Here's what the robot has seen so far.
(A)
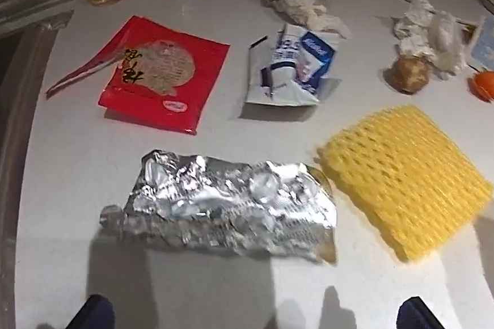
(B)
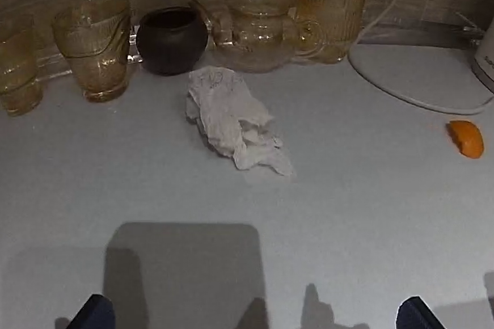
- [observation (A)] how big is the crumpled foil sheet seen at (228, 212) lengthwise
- It's 4.8 inches long.
